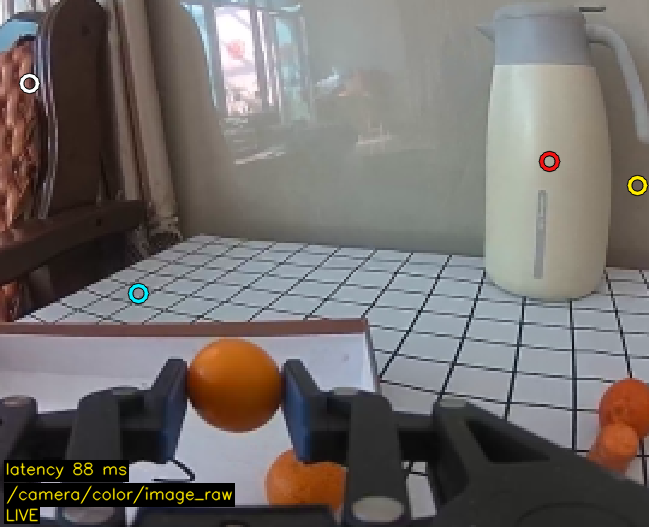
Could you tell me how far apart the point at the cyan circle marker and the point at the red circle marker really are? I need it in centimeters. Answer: The estimated distance from the point at the red circle marker to the point at the cyan circle marker is 44 centimetres.
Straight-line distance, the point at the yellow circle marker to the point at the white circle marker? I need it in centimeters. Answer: A string stretched from the point at the yellow circle marker to the point at the white circle marker would measure 81 centimetres.
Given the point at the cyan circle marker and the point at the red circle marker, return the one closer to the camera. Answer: Of the two, the point at the cyan circle marker and the point at the red circle marker, the one nearest the camera is the point at the red circle marker.
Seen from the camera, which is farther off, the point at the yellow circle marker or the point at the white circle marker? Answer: Out of the point at the yellow circle marker and the point at the white circle marker, the one further from the camera is the point at the white circle marker.
